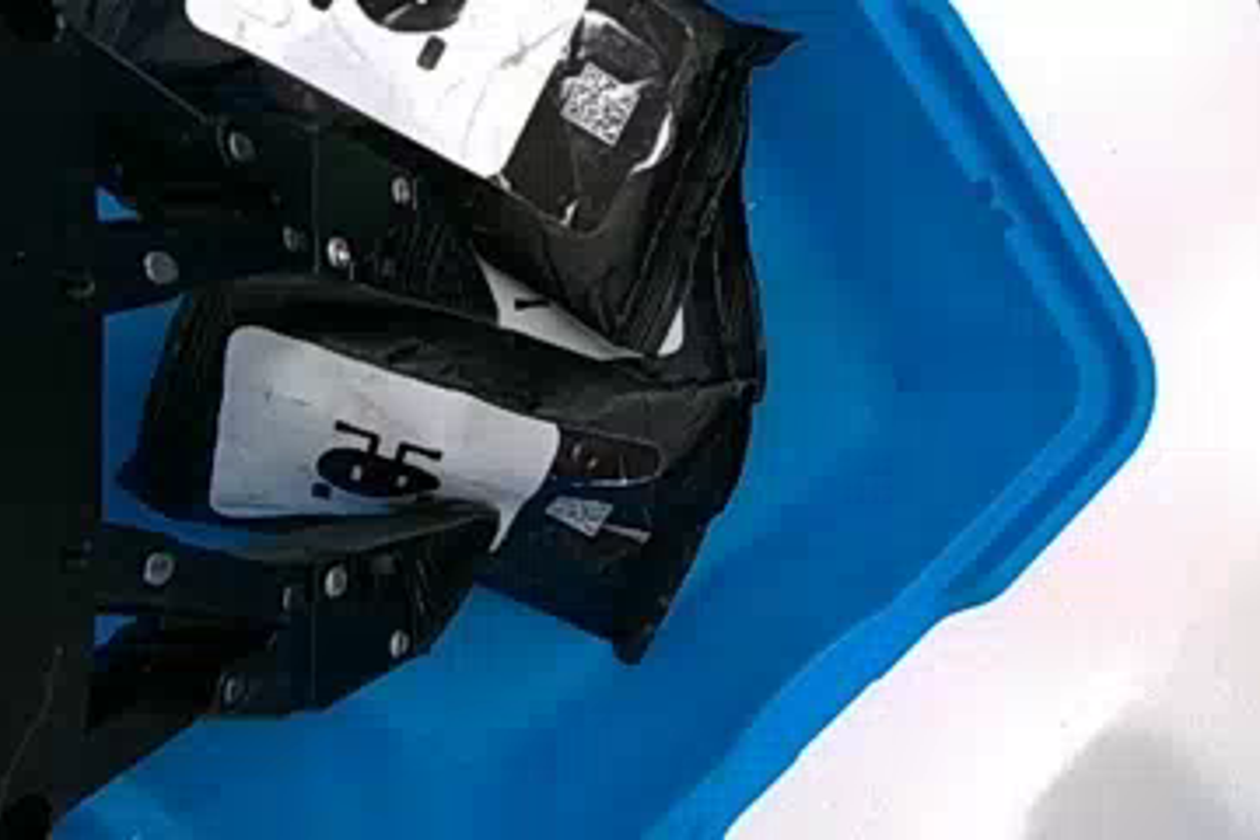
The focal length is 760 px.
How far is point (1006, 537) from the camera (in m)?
0.182
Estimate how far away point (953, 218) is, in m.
0.193
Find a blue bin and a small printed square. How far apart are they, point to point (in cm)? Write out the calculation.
Blue bin: at (957, 407), depth ≈ 22.6 cm
Small printed square: at (600, 99), depth ≈ 17.2 cm
Difference across the image ≈ 11.9 cm
Depth difference = 22.6 − 17.2 = 5.4 cm
Total distance = √(difference across the image² + depth difference²) = √(11.9² + 5.4²) = 13.1 cm
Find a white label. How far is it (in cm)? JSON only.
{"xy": [348, 442], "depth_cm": 15.7}
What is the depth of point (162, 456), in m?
0.155
